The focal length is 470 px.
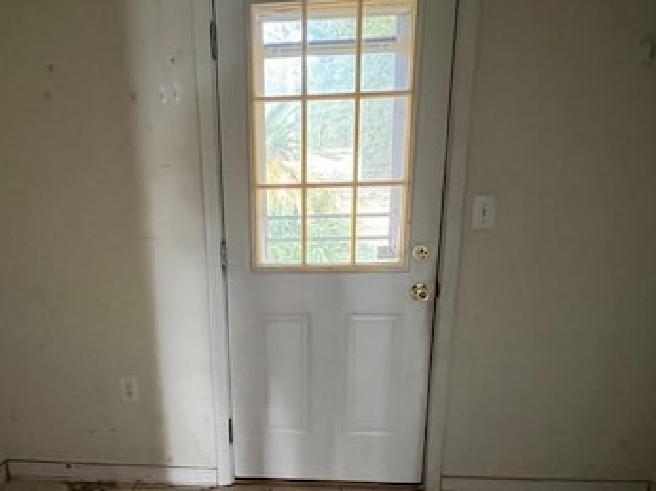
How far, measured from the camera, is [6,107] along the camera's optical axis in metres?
1.69

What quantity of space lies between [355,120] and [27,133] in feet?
4.01

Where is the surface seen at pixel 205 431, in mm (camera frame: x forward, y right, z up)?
(1897, -533, -806)

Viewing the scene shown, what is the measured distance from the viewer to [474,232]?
1.85 m

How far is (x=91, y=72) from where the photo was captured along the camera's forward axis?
1.70 m

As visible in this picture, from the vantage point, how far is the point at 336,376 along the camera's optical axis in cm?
190

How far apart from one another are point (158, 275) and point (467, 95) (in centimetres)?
128

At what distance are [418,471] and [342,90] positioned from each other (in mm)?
1543

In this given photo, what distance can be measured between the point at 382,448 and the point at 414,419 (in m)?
0.19

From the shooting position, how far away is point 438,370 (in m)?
1.91

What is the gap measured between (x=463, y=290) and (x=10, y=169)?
1.80 m

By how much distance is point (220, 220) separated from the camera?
179cm

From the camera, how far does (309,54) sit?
5.76ft

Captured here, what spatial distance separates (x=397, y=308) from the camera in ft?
6.18

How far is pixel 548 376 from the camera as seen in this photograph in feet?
6.39

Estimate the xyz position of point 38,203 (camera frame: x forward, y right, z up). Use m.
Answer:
(1.74, -1.14, 0.16)

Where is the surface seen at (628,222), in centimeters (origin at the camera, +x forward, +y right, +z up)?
(189, 102, 5)

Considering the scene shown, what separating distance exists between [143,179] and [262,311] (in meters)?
0.69
